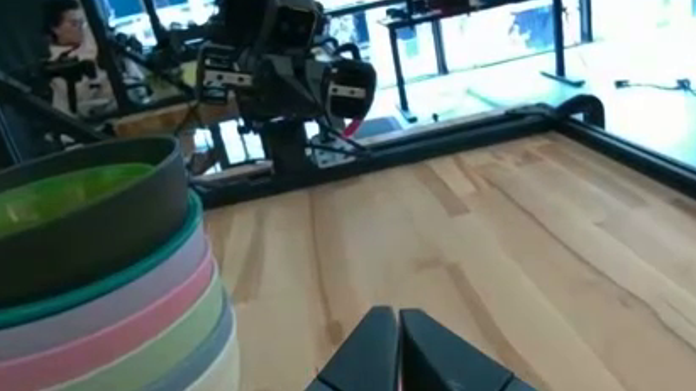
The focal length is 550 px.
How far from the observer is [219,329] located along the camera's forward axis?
29.6 cm

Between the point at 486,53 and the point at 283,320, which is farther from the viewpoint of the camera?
the point at 486,53

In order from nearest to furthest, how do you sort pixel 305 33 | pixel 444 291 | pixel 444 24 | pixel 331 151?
pixel 444 291, pixel 305 33, pixel 331 151, pixel 444 24

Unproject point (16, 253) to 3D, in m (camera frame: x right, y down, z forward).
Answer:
(-0.128, 0.022, 0.212)

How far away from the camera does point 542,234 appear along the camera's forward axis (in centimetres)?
50.0

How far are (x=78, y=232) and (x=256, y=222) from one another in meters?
0.46

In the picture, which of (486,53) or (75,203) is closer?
(75,203)

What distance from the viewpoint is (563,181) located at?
23.67 inches

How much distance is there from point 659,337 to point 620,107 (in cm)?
387.0

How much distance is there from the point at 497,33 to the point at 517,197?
419.1 cm

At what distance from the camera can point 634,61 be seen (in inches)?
168.72

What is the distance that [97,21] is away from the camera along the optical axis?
2.15m

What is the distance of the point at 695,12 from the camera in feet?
14.31

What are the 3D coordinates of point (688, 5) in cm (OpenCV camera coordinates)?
(264.4, -146.8, 434.7)

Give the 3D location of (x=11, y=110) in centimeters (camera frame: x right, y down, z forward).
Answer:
(-43.8, -10.9, 73.2)

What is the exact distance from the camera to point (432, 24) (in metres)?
4.39

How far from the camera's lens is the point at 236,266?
0.57 m

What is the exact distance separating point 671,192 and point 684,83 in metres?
3.80

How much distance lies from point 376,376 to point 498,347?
1.030 ft

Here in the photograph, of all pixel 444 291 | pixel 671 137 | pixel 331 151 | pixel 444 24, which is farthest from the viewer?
pixel 444 24

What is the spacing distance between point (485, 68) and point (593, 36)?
2.926 feet

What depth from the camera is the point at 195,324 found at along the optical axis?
10.72 inches

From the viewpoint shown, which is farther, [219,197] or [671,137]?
[671,137]
